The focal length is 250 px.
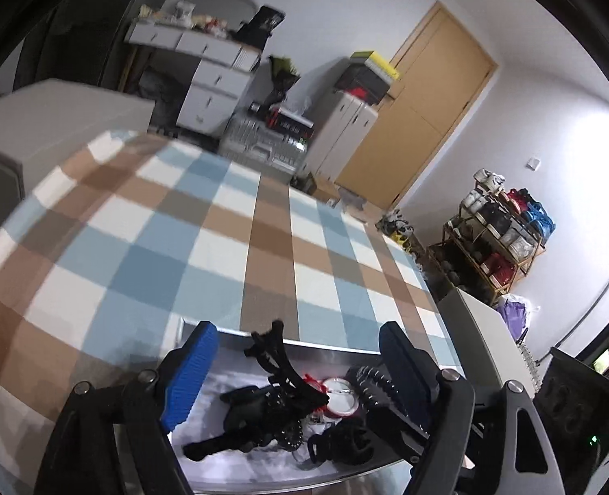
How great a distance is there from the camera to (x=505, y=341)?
18.43 inches

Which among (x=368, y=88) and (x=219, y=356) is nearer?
(x=219, y=356)

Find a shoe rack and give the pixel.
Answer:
(497,239)

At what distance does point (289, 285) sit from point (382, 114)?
2.09m

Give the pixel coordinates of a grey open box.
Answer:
(203, 395)

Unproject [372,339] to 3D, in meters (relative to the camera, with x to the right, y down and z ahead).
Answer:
(0.088, 0.117, 0.298)

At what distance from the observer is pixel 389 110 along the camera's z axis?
1838 mm

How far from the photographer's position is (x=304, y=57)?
150.4cm

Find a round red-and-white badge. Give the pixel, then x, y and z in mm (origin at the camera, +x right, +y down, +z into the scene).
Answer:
(341, 396), at (34, 132, 194)

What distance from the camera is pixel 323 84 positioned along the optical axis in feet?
5.46

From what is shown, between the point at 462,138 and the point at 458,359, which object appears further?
the point at 462,138

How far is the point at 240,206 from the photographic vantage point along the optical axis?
363 mm

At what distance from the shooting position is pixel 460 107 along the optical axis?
1784 mm

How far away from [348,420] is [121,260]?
0.24m

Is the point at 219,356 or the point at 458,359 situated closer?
the point at 219,356

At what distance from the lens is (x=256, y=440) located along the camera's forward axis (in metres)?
0.12

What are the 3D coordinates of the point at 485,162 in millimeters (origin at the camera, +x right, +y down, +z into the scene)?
(1517, -733, 1618)

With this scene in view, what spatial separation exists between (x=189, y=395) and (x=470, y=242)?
5.607 feet

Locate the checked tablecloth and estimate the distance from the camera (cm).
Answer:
(225, 243), 28.7 cm

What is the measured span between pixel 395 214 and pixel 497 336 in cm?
183.3

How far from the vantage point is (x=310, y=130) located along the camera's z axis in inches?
50.26
